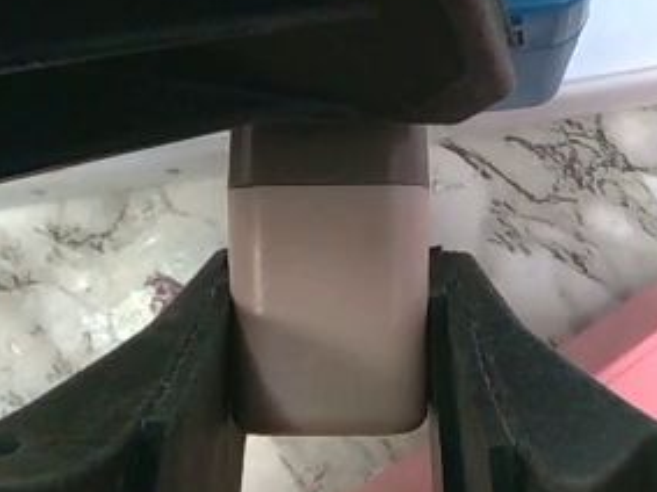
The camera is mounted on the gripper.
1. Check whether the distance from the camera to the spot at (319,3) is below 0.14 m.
Yes.
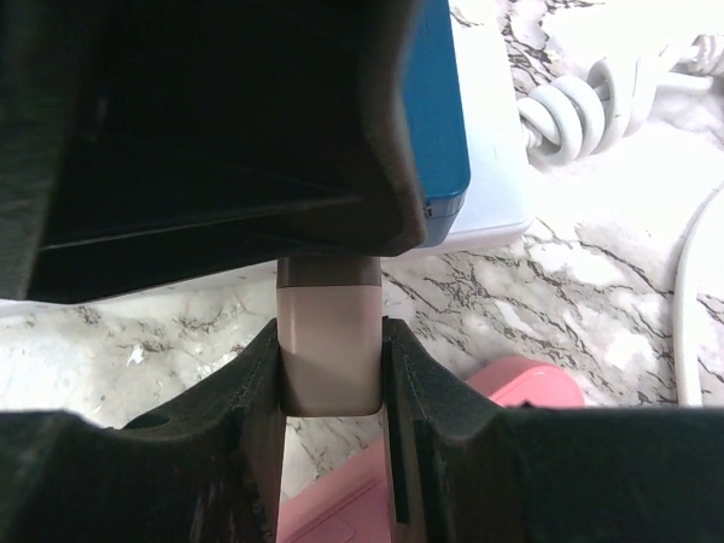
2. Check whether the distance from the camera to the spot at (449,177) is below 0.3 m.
Yes.
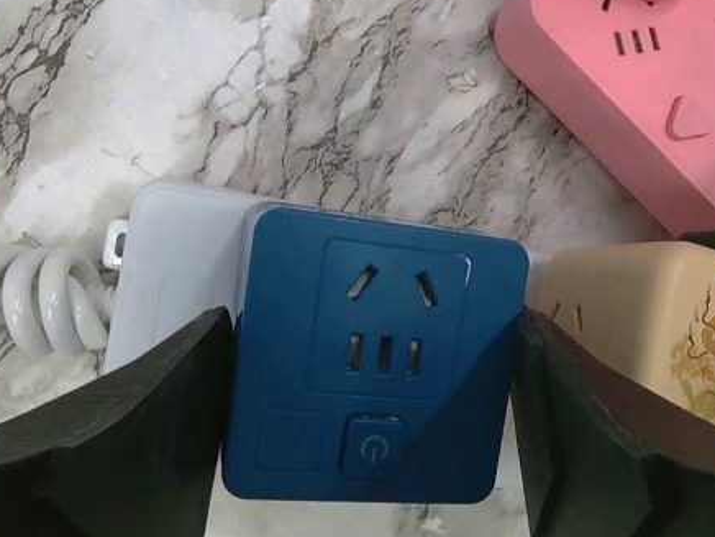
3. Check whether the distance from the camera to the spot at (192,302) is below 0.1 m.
No.
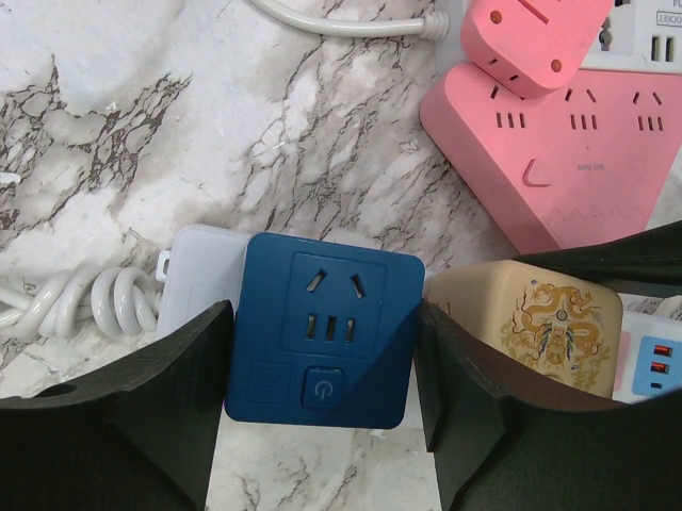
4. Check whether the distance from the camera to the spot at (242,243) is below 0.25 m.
Yes.
